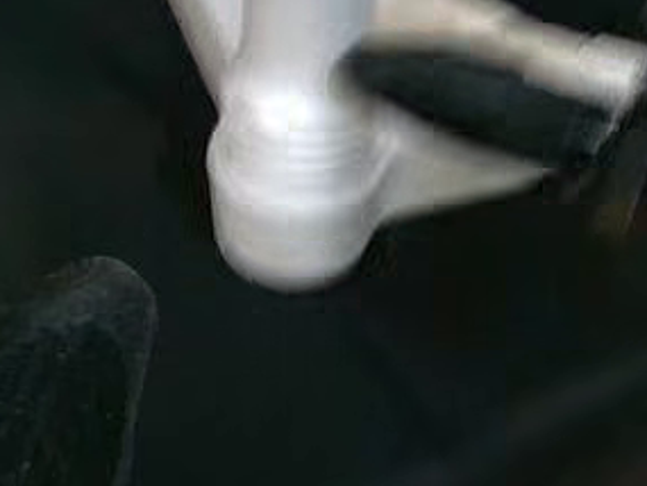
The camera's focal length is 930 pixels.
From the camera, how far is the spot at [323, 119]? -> Its depth is about 28.9 centimeters.
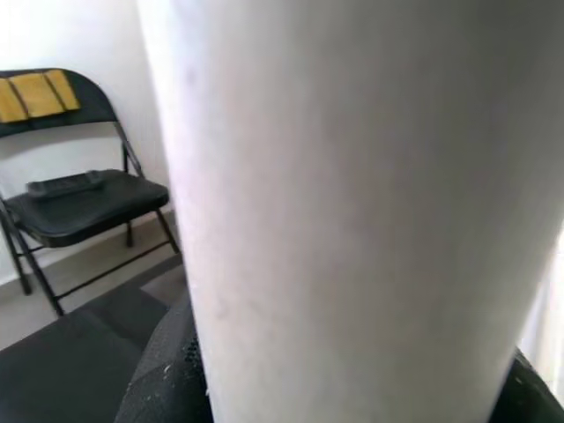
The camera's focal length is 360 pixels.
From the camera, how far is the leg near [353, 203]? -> Its depth is about 4.7 centimeters.
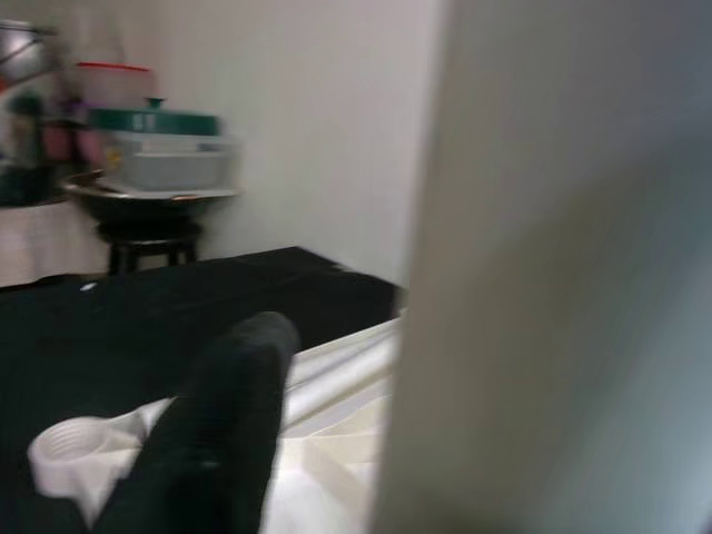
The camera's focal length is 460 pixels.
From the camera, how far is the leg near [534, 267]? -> Its depth is about 9.0 centimeters.
